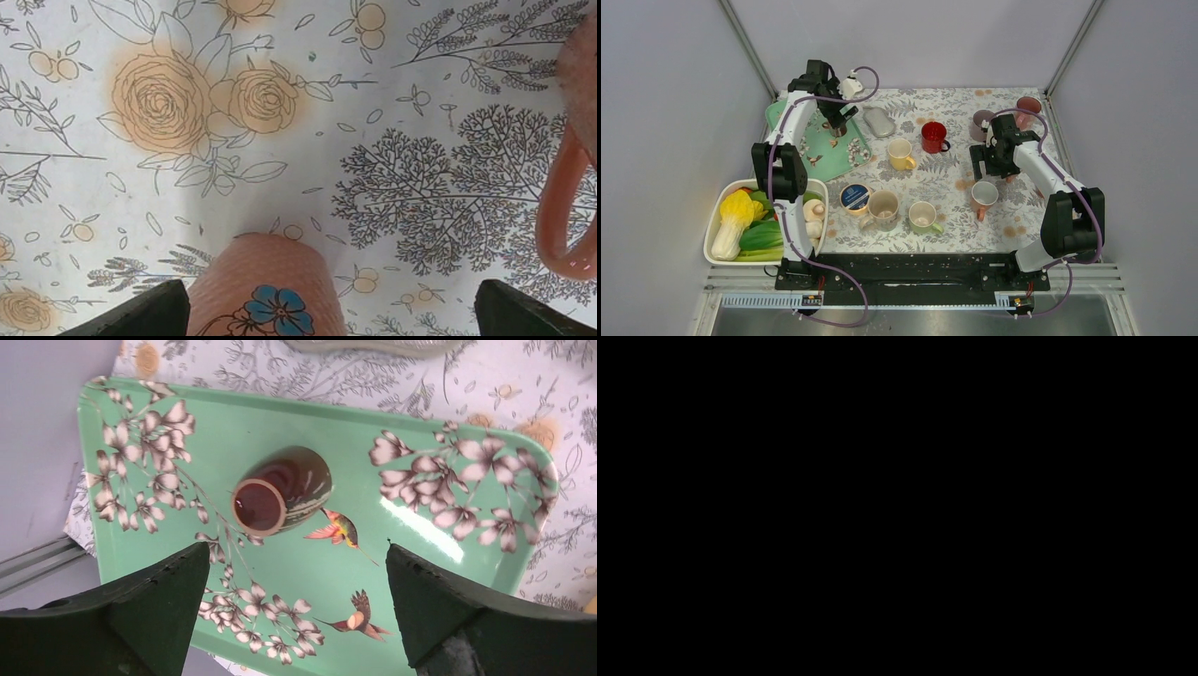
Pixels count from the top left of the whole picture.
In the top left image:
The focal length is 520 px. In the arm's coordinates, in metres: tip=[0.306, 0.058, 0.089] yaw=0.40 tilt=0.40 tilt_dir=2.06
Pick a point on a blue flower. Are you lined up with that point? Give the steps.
Blue flower: at (284, 311)
Spot straight below the gripper: (339, 180)
Offset right in the picture ≈ -0.017 m
Offset up in the picture ≈ -0.020 m
Picture right, in the arm's axes = (cos(yaw), sin(yaw)) = (cos(0.40), sin(0.40)) = (0.921, 0.389)
Picture up, in the arm's axes = (-sin(yaw), cos(yaw)) = (-0.389, 0.921)
Move = offset right × picture right + offset up × picture up = -0.017 × (0.921, 0.389) + (-0.020) × (-0.389, 0.921) = (-0.008, -0.025) m
New position = tip + move = (0.306, 0.058) + (-0.008, -0.025) = (0.298, 0.033) m
Distance to move = √((-0.008)² + (-0.025)²) = 0.026 m
Lined up (within 0.02 m)? 0.026 ≥ 0.02, so no
